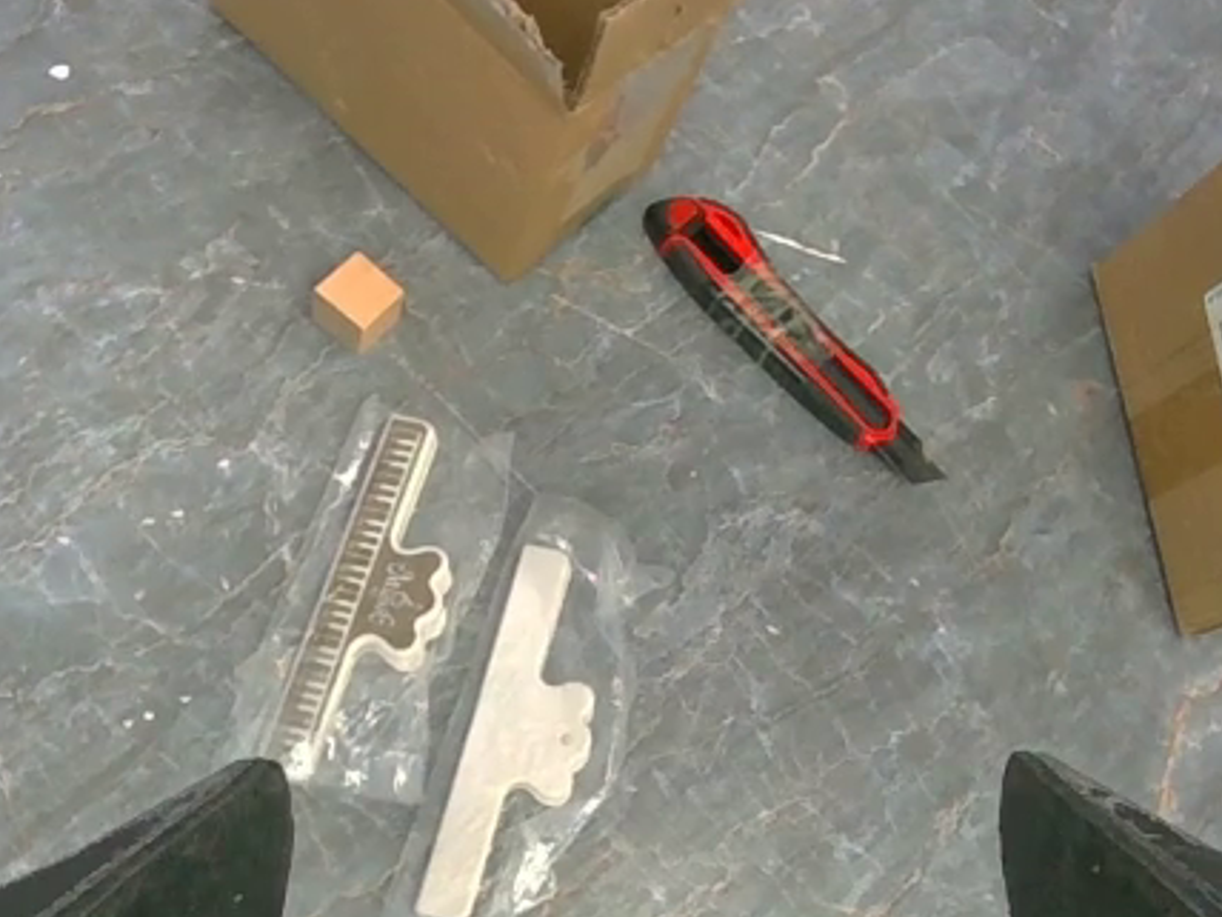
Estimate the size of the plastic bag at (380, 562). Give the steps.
Real size ≈ 15.0 cm
Edge pixels: (315, 784), (424, 417)
Apparent size = √((424 − 315)² + (784 − 417)²) = 383 px
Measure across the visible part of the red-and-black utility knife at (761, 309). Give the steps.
Real size ≈ 16.4 cm
Edge pixels: (666, 200), (912, 482)
Apparent size = √((912 − 666)² + (482 − 200)²) = 374 px
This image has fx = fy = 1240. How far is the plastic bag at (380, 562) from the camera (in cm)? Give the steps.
Depth = focal length × real size / apparent size = 1240 × 15.0 / 383 = 48.6 cm
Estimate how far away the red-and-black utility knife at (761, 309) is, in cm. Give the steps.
Depth = focal length × real size / apparent size = 1240 × 16.4 / 374 = 54.4 cm
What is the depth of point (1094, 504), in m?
0.58
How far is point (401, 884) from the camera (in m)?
0.45
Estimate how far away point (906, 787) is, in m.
0.52
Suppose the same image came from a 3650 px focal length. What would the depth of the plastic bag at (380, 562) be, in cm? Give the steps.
Depth = focal length × real size / apparent size = 3650 × 15.0 / 383 = 143.0 cm
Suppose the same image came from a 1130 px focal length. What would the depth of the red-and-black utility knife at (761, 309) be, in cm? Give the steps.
Depth = focal length × real size / apparent size = 1130 × 16.4 / 374 = 49.6 cm
